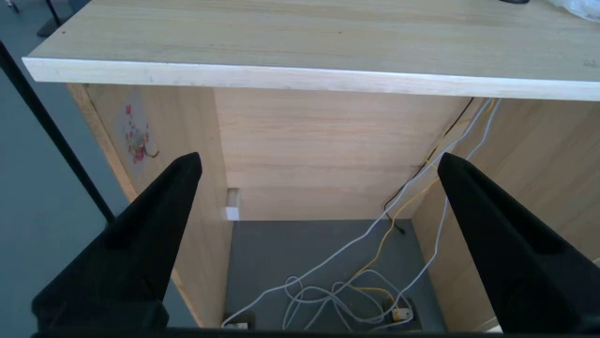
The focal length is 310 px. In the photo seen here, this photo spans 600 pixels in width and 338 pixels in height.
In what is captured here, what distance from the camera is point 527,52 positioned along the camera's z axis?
10.82 inches

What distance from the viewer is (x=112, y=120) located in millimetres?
287

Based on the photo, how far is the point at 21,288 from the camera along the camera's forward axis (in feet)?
3.455

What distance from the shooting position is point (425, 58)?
246mm

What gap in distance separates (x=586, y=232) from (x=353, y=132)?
1.886 ft

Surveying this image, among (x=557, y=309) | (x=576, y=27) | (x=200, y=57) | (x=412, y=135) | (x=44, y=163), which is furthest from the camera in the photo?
(x=44, y=163)

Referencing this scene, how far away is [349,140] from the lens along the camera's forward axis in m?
0.973

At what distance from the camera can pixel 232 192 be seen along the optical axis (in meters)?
1.092

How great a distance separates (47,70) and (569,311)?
0.940ft

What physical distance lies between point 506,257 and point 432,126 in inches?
37.08

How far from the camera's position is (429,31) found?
0.958ft

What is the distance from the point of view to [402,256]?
1.210 metres

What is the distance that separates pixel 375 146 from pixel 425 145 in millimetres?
164

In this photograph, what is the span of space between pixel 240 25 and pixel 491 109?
0.806 metres

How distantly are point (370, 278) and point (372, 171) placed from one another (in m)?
0.397

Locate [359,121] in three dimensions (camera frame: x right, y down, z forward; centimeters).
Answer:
(17.8, -16.1, 92.1)

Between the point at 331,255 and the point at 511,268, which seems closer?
the point at 511,268

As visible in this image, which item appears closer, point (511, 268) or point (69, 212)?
point (511, 268)

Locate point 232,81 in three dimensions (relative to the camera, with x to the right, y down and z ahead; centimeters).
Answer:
(-4.6, -6.5, 21.4)

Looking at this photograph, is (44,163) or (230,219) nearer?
(230,219)

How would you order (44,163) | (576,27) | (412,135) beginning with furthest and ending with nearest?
(44,163), (412,135), (576,27)

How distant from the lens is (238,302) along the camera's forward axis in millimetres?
1064

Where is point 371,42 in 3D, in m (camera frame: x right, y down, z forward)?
(0.061, -0.112, 0.261)
